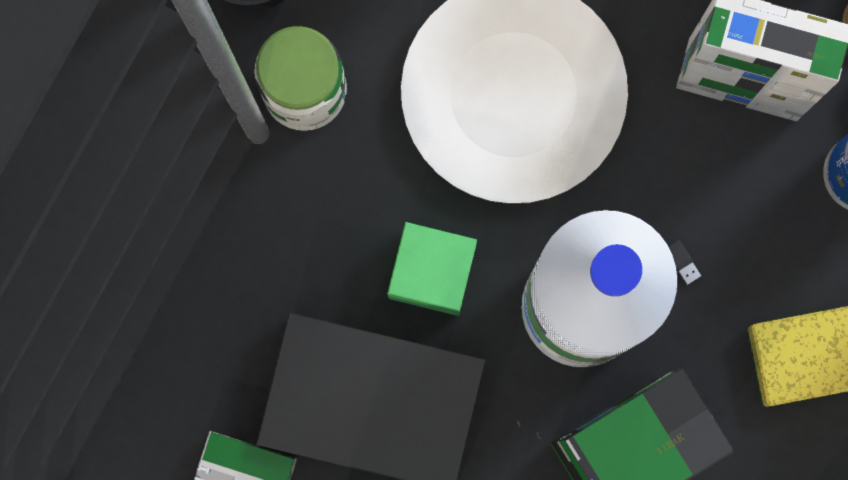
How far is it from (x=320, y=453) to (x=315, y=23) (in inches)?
12.57

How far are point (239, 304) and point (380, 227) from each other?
117 mm

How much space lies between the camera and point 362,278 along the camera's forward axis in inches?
64.45

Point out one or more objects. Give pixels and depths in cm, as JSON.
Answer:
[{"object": "cube", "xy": [432, 269], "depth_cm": 158.5}, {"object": "bottle", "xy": [599, 289], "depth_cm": 133.3}]

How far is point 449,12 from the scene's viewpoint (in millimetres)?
1637

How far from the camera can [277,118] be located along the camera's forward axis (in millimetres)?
1626

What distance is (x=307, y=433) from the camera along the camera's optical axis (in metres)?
1.58

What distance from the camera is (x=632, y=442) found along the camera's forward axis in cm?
145.1

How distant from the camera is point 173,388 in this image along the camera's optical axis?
162.9 cm

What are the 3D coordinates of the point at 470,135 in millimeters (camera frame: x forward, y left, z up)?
(1643, -34, 77)

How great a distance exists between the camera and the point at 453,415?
158.5 centimetres

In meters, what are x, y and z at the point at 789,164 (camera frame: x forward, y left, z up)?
(1.645, -0.268, 0.055)

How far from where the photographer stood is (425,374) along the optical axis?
1.59 m

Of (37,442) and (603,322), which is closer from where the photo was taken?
(603,322)

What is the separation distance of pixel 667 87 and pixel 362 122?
0.741ft

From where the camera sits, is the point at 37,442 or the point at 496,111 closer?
the point at 37,442

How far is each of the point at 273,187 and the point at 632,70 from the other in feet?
0.91

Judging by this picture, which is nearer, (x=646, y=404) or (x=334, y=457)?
(x=646, y=404)
